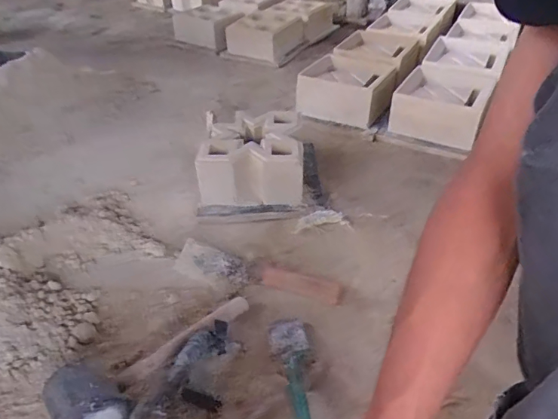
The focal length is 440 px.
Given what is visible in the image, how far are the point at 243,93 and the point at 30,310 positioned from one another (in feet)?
3.03

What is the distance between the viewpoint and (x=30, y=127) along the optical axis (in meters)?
1.00

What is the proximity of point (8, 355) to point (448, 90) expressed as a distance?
41.77 inches

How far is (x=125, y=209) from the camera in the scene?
0.87 m

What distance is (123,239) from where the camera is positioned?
2.602 feet

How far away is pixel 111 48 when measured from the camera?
1.96 metres

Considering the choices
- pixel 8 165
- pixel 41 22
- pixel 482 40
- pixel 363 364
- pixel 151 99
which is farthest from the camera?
pixel 41 22

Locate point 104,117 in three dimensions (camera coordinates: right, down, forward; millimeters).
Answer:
(-434, -228, 1098)

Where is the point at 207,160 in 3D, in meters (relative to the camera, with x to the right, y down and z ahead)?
(-0.132, -0.092, 0.818)

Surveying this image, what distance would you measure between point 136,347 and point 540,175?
56.3cm

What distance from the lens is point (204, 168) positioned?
2.689 ft

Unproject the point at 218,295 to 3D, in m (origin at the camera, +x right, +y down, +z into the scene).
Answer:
(-0.099, 0.139, 0.717)

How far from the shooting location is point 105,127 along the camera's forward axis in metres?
1.09

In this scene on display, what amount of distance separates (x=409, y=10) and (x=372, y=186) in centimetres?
117.5

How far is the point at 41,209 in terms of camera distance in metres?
0.89

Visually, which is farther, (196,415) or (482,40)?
(482,40)

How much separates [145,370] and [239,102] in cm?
92.1

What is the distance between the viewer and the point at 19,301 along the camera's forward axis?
0.65m

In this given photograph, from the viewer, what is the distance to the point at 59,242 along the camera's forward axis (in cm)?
75.7

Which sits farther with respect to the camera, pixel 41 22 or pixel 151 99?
pixel 41 22

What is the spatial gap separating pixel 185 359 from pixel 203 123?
2.538ft

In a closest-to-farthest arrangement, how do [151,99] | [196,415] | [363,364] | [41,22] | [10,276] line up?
[196,415]
[363,364]
[10,276]
[151,99]
[41,22]
